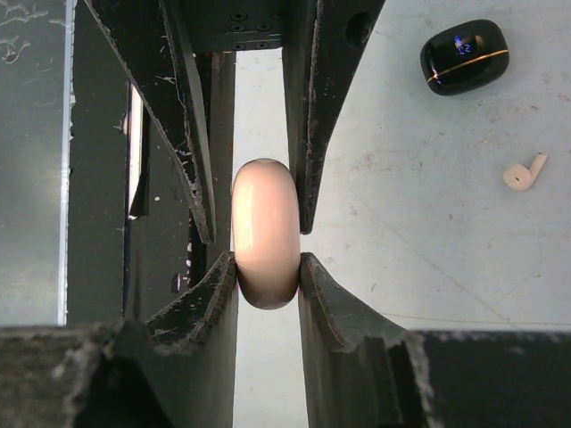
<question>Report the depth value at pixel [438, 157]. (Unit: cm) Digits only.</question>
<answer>28.2</answer>
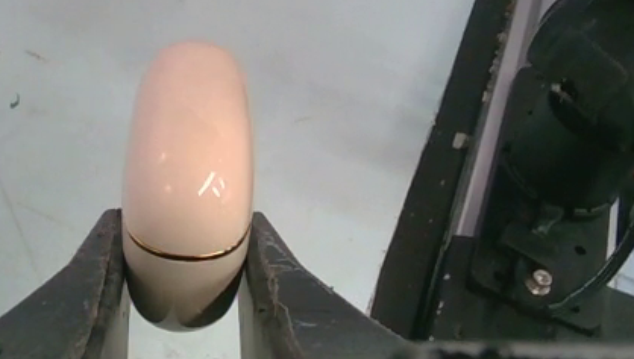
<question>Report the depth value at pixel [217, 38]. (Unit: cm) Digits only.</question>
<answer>47.2</answer>
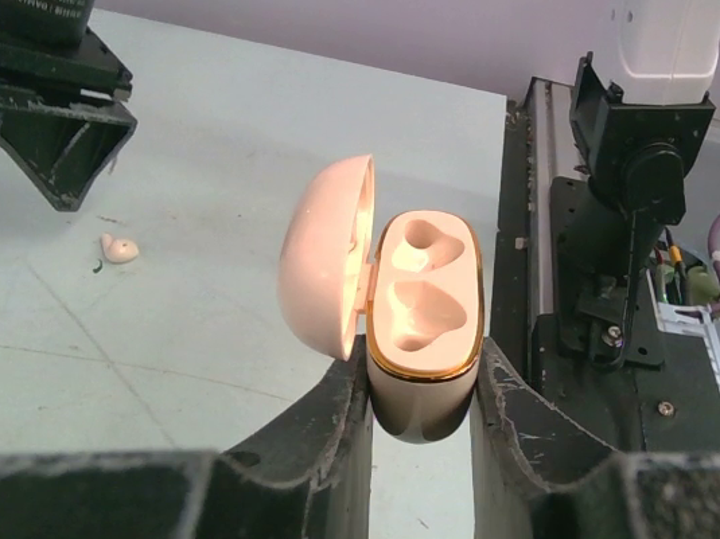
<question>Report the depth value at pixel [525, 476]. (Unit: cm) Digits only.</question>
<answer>6.1</answer>
